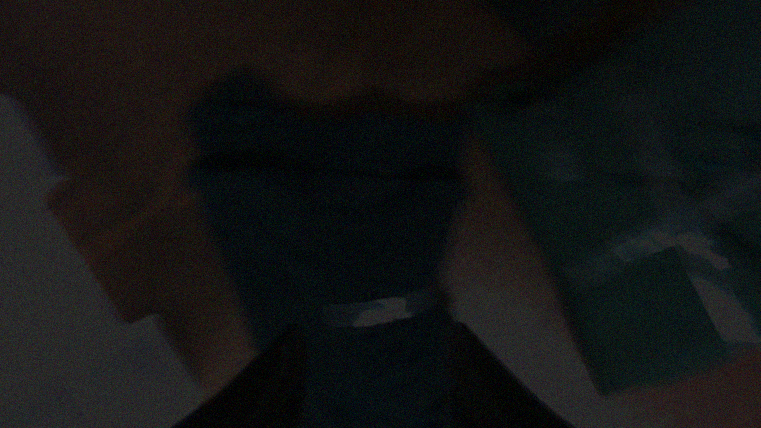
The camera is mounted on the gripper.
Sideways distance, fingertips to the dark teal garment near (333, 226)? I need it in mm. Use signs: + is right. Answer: -26
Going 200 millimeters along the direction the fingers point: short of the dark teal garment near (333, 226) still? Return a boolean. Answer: False
